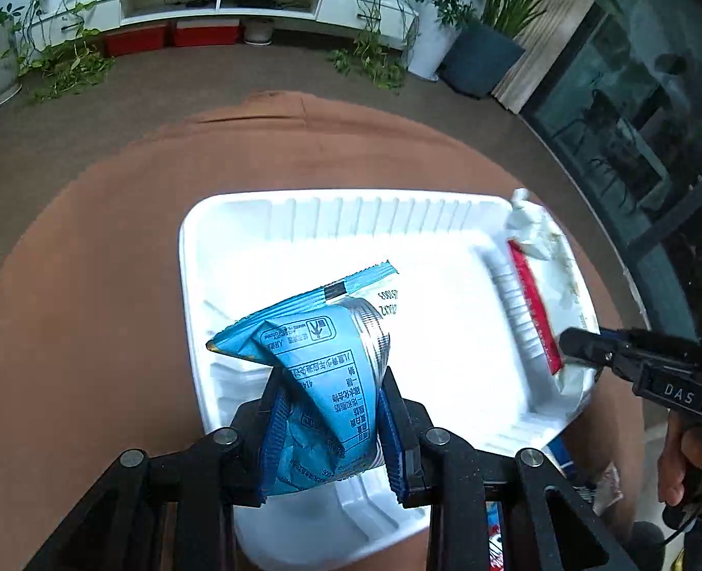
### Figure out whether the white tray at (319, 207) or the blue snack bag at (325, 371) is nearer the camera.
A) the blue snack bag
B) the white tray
A

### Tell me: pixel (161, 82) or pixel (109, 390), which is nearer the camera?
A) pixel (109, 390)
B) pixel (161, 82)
A

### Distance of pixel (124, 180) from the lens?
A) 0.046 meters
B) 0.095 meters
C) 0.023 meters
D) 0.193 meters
D

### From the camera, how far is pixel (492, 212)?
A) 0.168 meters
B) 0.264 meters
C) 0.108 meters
B

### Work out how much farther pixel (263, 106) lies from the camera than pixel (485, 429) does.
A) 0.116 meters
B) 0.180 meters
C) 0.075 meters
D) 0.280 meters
C

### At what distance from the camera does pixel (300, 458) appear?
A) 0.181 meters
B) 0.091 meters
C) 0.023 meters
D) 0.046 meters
B

